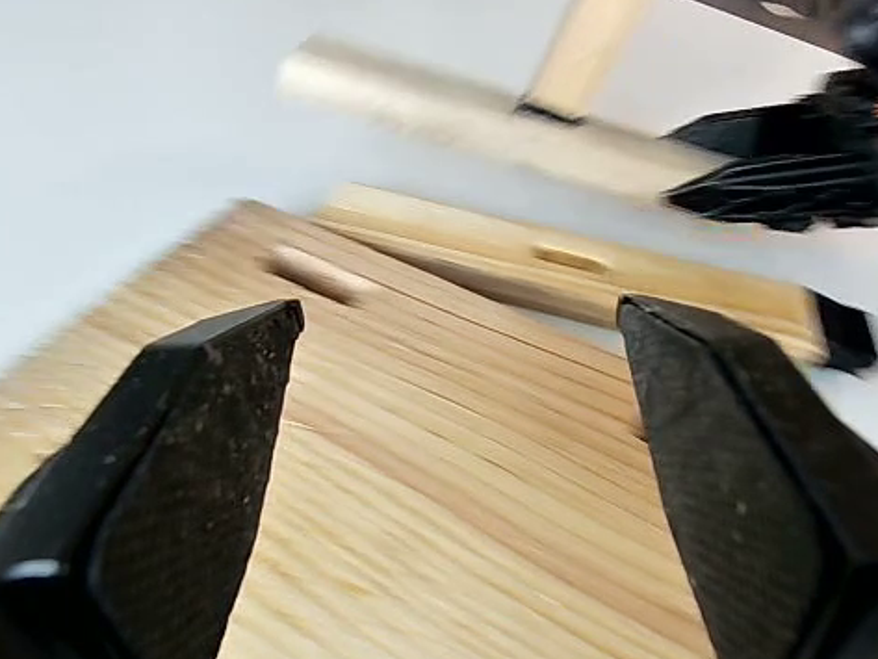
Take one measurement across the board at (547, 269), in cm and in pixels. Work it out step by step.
Actual size: about 21.0 cm
Edges: (318, 216), (821, 334)
Size in pixels = sqrt((821 - 318)^2 + (334 - 216)^2) = 517 px
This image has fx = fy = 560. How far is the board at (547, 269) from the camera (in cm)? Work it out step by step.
Depth = focal length * actual size / size in pixels = 560 * 21.0 / 517 = 22.7 cm
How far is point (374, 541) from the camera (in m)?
0.14
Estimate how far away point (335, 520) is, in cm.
14.3
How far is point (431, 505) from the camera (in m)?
0.15
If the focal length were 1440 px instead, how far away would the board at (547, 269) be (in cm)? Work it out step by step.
Depth = focal length * actual size / size in pixels = 1440 * 21.0 / 517 = 58.5 cm
